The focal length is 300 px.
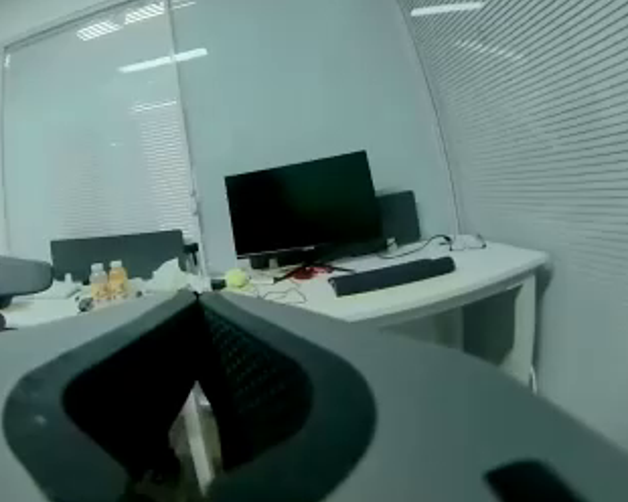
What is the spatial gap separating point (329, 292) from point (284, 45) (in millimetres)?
1177

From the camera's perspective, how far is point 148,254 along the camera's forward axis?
57.89 inches

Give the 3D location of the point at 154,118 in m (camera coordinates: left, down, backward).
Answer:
(0.806, -0.666, -1.339)

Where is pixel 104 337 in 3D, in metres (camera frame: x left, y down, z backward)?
(0.051, 0.026, -0.071)

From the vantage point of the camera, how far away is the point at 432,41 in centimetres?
128.3

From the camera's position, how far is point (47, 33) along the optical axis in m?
1.082

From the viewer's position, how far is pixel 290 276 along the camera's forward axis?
4.567 feet

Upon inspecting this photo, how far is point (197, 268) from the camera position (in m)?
1.379

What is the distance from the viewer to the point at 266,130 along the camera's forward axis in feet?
4.684

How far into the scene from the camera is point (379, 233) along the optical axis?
1.396 meters

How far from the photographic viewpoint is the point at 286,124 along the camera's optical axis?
4.693 feet

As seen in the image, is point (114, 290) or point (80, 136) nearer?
point (114, 290)

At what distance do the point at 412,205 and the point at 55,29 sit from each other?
2360 millimetres

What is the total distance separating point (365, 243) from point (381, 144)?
19.53 inches

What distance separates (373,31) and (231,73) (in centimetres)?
78.1

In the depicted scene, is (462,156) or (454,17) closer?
(454,17)

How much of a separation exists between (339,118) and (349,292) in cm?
83.4

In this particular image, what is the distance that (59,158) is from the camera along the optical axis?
52.10 inches

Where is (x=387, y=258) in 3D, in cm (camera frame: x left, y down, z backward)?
(-33.7, 3.8, -152.4)

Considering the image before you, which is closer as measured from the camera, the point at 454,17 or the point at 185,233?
the point at 454,17

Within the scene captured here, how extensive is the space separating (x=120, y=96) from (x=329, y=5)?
4.169 ft
